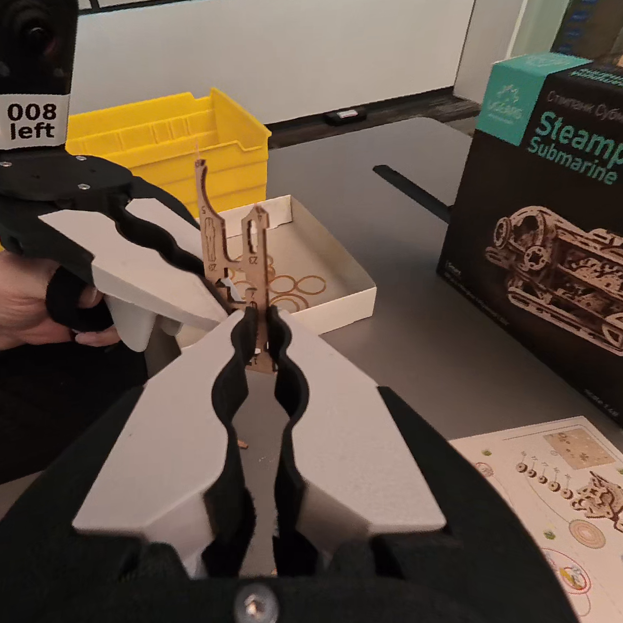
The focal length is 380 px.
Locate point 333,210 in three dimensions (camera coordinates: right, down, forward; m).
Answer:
(0.023, -0.121, 0.490)

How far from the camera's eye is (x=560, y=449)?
25.6cm

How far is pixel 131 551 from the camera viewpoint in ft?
0.178

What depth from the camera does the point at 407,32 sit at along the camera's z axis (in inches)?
113.69

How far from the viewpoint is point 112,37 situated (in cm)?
214.1

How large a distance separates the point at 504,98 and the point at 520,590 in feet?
0.980

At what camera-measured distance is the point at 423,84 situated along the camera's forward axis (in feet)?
10.385

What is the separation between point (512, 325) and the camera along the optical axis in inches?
12.92

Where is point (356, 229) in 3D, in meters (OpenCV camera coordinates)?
(0.047, -0.091, 0.459)

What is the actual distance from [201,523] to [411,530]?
0.120 ft

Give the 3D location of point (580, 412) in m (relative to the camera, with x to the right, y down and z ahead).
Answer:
(0.180, 0.071, 0.283)

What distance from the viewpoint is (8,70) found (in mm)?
164

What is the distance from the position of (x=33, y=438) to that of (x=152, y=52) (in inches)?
105.91

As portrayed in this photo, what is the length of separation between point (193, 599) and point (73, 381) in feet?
0.908

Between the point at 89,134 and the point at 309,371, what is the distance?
53.7 cm

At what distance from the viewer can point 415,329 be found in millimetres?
340

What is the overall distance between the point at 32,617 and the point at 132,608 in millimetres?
15

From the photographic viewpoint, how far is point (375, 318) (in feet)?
1.148
